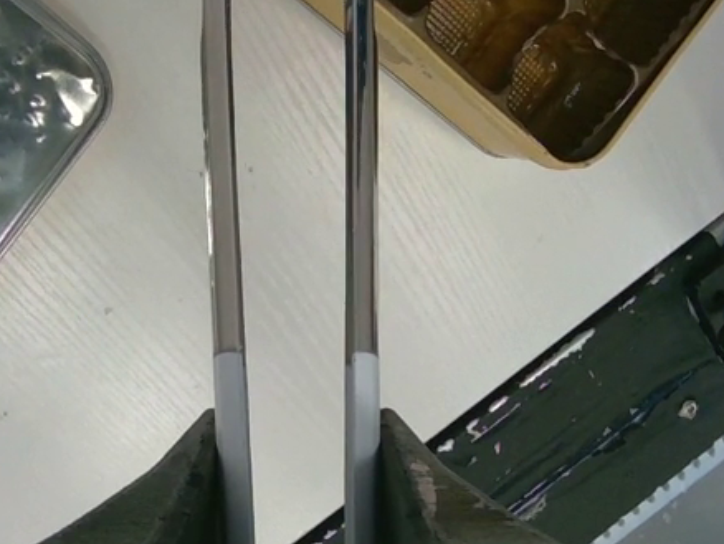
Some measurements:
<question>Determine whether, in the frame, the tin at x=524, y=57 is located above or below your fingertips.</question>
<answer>above</answer>
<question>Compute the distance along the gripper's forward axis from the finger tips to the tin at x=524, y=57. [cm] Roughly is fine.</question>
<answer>19 cm</answer>
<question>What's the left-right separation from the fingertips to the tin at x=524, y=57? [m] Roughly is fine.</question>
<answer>0.09 m to the right</answer>
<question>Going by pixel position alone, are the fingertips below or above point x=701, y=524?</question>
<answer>above</answer>
